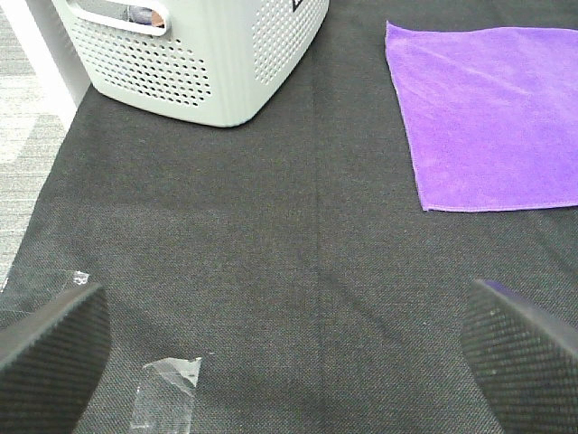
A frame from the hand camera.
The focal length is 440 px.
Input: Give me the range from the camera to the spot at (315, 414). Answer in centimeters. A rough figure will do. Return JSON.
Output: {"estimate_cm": 34}
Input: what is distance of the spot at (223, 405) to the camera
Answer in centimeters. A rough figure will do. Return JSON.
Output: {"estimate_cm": 34}
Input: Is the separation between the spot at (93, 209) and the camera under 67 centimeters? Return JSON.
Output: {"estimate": true}
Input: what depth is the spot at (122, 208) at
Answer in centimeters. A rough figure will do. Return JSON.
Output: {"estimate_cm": 47}
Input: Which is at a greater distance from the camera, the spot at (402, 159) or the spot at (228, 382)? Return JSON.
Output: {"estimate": "spot at (402, 159)"}
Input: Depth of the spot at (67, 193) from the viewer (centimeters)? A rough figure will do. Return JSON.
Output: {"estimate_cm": 48}
